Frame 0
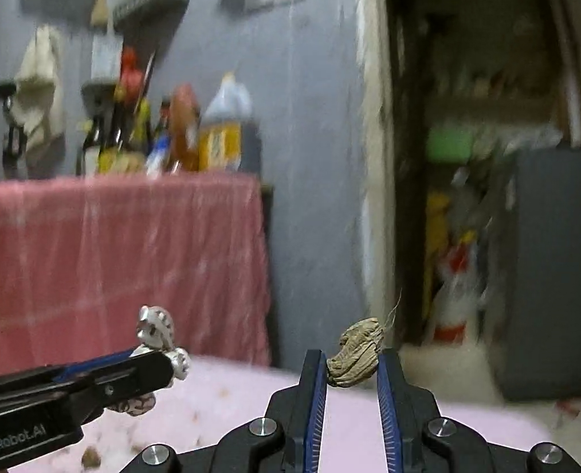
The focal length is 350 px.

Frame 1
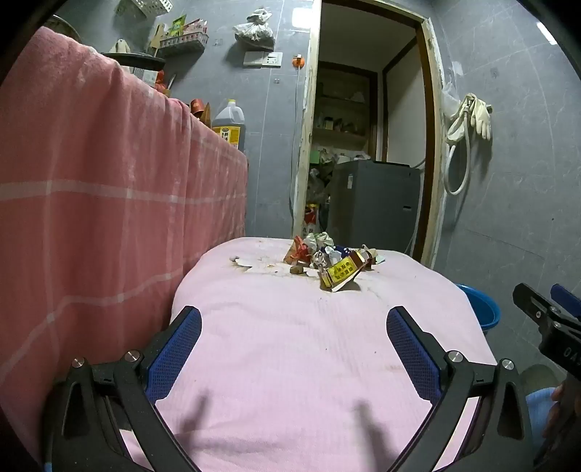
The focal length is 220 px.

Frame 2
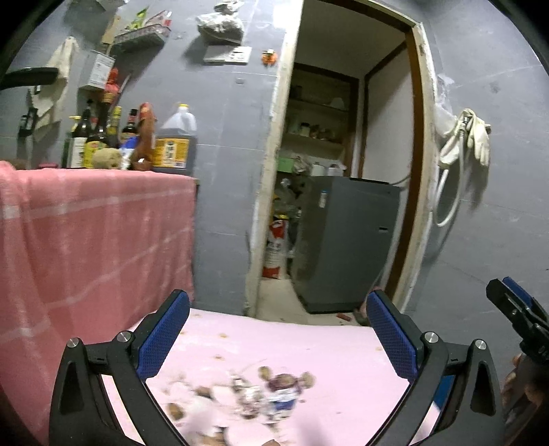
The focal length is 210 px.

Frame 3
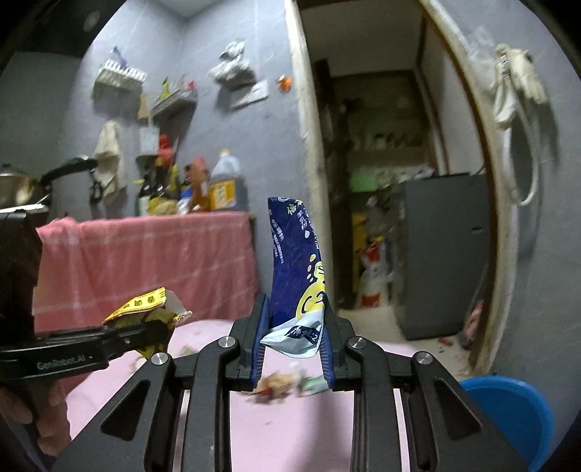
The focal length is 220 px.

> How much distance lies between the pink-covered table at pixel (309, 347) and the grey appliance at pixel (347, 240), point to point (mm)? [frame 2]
915 millimeters.
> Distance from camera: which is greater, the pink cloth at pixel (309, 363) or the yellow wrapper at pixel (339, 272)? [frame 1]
The yellow wrapper.
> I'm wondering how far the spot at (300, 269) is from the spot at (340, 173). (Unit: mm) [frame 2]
1035 millimeters.
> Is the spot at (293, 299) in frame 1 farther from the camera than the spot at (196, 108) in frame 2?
No.
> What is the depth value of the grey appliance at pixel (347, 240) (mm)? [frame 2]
1145 millimeters.
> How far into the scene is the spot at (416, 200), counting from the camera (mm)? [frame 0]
1445 millimeters.
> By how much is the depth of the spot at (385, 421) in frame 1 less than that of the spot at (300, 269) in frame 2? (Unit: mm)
1331 millimeters.
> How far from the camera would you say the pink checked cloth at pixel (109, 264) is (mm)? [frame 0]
407 millimeters.
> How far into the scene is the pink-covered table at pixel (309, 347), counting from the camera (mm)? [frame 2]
311 millimeters.
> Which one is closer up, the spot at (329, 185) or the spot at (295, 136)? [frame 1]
The spot at (295, 136).
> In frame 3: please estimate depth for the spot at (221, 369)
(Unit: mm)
64 millimeters.
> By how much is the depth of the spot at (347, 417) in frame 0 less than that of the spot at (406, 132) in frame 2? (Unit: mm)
792 millimeters.
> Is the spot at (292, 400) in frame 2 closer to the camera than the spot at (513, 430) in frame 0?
Yes.
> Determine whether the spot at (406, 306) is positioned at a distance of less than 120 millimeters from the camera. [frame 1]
No.
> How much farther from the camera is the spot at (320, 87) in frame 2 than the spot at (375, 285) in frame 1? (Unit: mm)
1467 millimeters.
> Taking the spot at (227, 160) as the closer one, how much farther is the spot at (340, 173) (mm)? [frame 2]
1224 millimeters.
